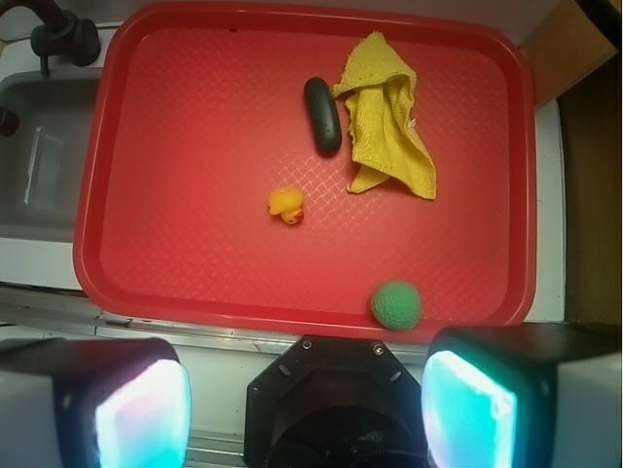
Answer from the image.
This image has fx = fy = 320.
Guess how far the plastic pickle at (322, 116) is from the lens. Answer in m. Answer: 0.284
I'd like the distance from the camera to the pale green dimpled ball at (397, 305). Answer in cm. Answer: 25.7
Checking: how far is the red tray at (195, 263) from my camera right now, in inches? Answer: 11.3
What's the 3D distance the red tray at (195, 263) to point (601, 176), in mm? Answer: 369
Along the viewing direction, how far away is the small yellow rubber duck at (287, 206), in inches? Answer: 11.0
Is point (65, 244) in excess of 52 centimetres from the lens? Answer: No.
